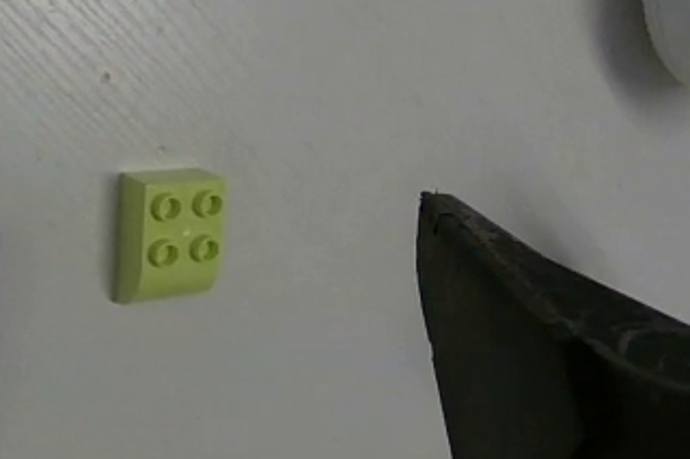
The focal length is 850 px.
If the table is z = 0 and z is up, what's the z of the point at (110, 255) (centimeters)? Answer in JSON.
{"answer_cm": 0.0}
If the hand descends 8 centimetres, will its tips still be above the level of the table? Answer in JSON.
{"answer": true}
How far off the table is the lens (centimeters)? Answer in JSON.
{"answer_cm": 26.4}
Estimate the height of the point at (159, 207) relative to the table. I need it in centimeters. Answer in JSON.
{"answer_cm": 2.3}
